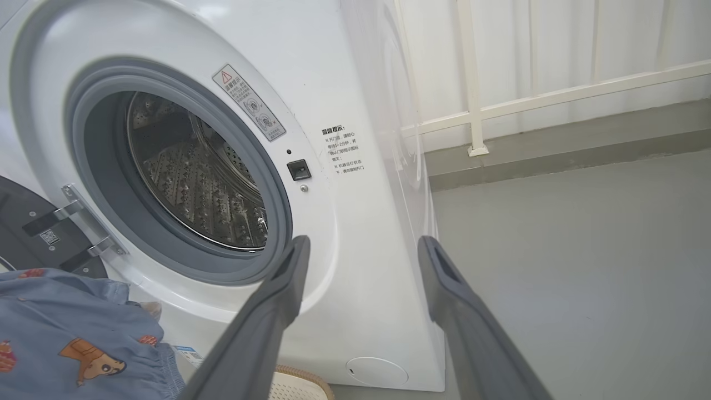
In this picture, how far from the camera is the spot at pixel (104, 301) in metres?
0.257
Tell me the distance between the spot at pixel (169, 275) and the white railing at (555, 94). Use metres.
1.146
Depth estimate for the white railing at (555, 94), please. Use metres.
0.852
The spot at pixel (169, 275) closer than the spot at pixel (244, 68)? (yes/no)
no
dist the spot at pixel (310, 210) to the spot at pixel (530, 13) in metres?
0.922
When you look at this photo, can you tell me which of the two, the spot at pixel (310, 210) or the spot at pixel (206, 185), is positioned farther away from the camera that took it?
spot at pixel (206, 185)
